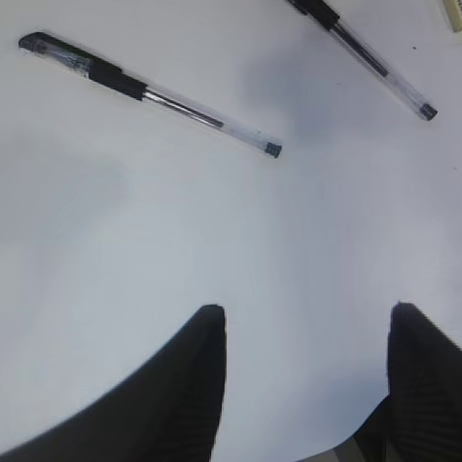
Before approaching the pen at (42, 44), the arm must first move 14.1 cm left and 6.4 cm up.
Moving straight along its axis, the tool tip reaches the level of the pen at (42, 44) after 17.3 cm.
